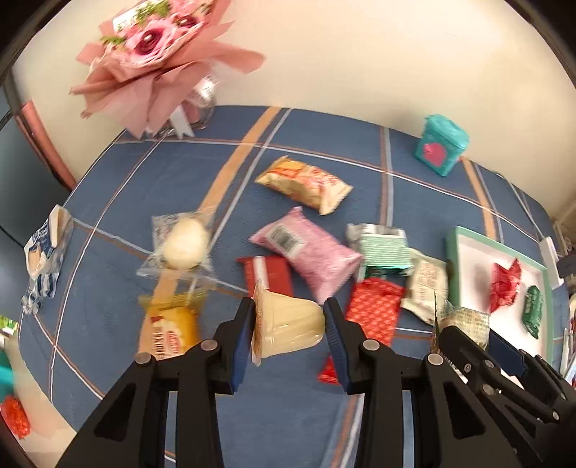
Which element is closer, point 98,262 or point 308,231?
point 308,231

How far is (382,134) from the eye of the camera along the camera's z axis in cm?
35.4

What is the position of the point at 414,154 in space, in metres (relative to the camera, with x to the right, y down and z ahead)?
(0.232, -0.169, 0.328)

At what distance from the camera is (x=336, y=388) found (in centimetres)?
17.7

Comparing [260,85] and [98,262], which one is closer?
[98,262]

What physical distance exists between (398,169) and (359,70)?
204mm

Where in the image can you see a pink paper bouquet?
(154, 61)

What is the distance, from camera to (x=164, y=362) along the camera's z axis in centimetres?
6.8

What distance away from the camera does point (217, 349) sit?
0.07m

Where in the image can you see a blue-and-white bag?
(43, 259)

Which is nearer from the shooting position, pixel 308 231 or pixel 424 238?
pixel 308 231

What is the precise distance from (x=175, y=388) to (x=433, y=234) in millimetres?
311

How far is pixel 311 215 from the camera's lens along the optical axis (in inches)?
10.45

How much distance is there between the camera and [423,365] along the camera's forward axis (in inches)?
2.45

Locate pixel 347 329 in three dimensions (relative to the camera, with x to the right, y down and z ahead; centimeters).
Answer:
(2.6, 3.5, 8.9)

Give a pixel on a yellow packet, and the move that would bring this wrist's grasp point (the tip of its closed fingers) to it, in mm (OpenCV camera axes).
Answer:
(172, 331), offset (-96, 36, 28)

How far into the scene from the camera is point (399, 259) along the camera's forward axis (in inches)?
8.37

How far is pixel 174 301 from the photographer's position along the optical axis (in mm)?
184

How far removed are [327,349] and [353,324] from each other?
0.12 m

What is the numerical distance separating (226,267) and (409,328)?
211mm

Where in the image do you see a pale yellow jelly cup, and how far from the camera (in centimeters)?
(288, 324), 10.5 centimeters
